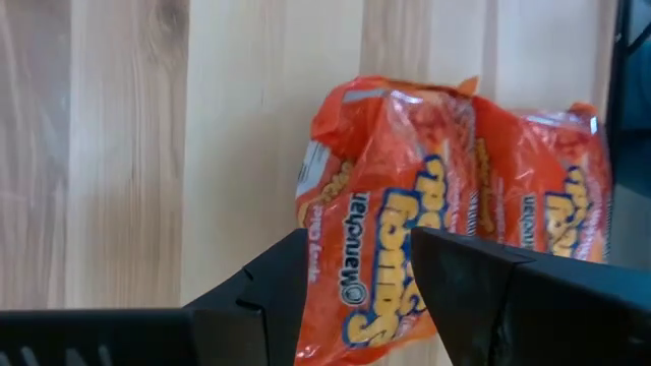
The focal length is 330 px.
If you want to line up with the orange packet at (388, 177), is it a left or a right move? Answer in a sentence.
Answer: For alignment with the orange packet at (388, 177), the direction of travel is right.
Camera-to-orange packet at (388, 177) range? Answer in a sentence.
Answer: The depth of the orange packet at (388, 177) is 5.3 inches.
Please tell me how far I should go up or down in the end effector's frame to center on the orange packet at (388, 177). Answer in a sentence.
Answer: Viewed through the wrist-mounted camera, the orange packet at (388, 177) is displaced vertically from the gripper's boresight by 0.5 inches up.
